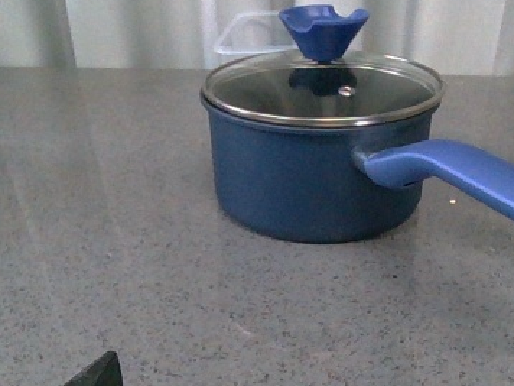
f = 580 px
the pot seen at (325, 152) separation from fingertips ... 26.4 cm
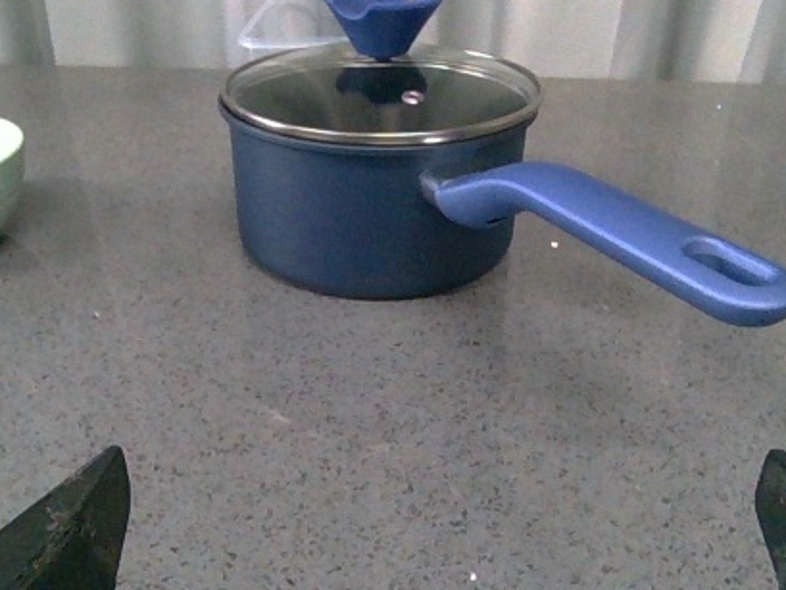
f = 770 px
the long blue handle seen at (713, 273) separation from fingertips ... 15.9 cm
